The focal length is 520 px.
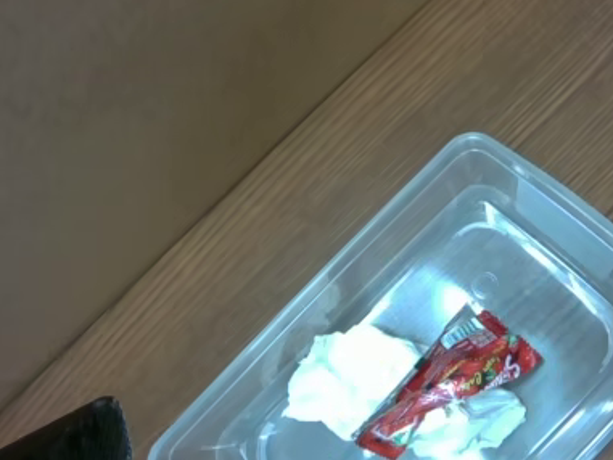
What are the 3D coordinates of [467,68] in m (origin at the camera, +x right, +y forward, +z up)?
(0.149, 0.469, 0.150)

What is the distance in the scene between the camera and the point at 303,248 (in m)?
0.478

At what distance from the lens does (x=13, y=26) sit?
31.0cm

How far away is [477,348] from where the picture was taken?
0.355 metres

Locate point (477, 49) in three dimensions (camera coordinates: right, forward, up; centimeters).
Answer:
(16.0, 47.1, 16.9)

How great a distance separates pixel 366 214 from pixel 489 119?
0.138 meters

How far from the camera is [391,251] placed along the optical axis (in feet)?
1.305

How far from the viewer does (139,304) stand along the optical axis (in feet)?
1.731

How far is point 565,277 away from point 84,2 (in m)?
0.370

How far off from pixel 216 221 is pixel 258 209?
0.147 feet

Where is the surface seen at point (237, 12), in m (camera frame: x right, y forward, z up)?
(-0.048, 0.387, 0.157)

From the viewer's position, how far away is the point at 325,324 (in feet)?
1.341

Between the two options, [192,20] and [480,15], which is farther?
[480,15]

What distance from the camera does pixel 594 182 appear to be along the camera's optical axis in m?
0.393

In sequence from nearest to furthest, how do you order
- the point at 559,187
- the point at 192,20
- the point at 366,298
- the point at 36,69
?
the point at 559,187
the point at 36,69
the point at 192,20
the point at 366,298

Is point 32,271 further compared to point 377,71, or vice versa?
point 377,71

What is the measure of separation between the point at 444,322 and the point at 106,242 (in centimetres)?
29.3

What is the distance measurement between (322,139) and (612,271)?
286 mm

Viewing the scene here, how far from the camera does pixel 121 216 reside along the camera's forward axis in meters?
0.460

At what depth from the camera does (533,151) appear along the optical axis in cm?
42.1

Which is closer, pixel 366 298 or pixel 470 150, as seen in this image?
pixel 470 150

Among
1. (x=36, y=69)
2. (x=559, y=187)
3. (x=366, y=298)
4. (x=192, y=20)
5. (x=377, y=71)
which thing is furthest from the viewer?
(x=377, y=71)

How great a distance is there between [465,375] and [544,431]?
80 millimetres
